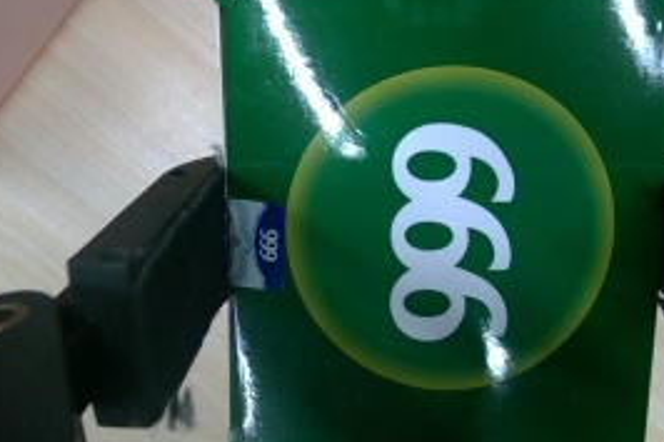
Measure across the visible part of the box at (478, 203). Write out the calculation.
Physical size ≈ 6.8 cm
Endpoints: (238, 203), (657, 203)
Apparent size = 657 - 238 = 419 px
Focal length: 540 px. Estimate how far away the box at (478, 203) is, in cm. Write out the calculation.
Distance from the camera = focal length · physical size / apparent size = 540 · 6.8 / 419 = 8.8 cm
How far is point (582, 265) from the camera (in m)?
0.088
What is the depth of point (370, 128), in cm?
8.6
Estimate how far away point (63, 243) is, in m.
0.232
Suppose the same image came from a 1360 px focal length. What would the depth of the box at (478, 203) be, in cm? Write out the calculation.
Distance from the camera = focal length · physical size / apparent size = 1360 · 6.8 / 419 = 22.1 cm
